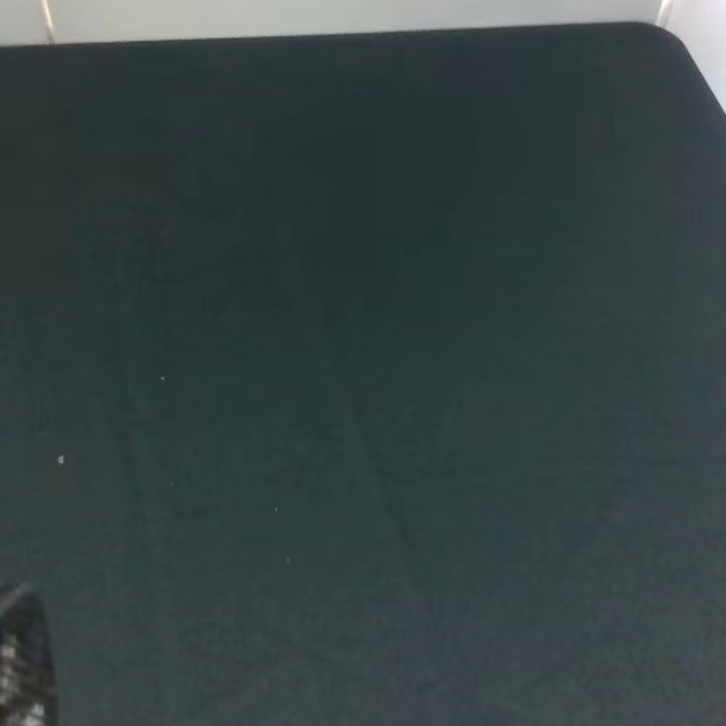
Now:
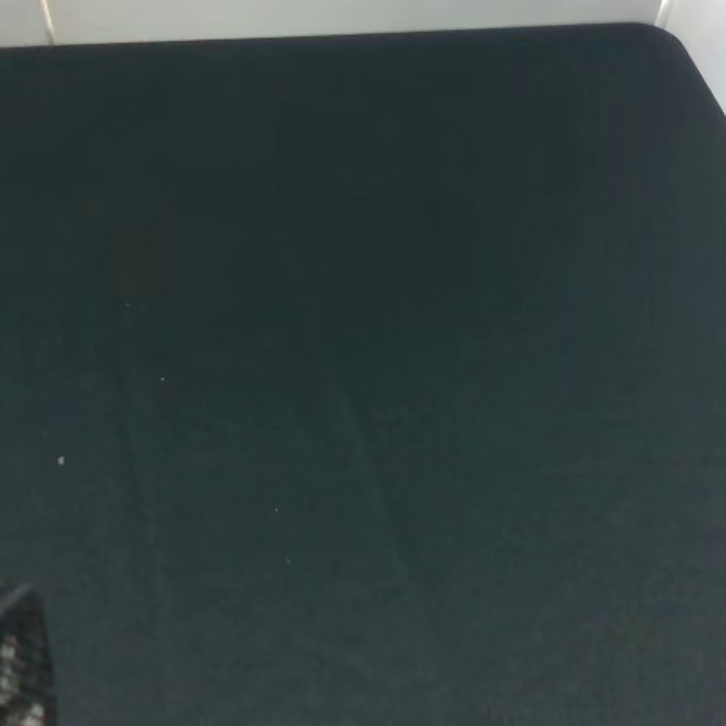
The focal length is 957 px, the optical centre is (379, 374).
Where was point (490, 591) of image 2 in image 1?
[490, 591]
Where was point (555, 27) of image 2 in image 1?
[555, 26]
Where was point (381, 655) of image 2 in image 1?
[382, 655]
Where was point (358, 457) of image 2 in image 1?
[358, 456]
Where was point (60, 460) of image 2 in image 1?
[60, 459]
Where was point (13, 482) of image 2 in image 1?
[12, 481]
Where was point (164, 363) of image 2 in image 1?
[164, 362]
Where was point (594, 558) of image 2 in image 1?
[595, 558]
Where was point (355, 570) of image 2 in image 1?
[355, 570]
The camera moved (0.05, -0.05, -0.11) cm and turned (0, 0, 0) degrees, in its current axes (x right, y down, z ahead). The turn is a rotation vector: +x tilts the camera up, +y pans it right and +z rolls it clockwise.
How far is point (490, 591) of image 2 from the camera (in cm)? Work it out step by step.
Match in image 1: (490, 591)
Lens distortion: small
With the camera's turn undone = (490, 591) rotated by (0, 0, 0) degrees = (490, 591)
Parallax in x = 490 − 490 = 0 px, too small to triangulate
Depth ≈ 39.4 cm
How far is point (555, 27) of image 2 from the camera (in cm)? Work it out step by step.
Match in image 1: (555, 26)
Lens distortion: small
With the camera's turn undone = (555, 26) rotated by (0, 0, 0) degrees = (555, 26)
Parallax in y = 26 − 27 = -1 px, too small to triangulate
Depth ≈ 66.8 cm
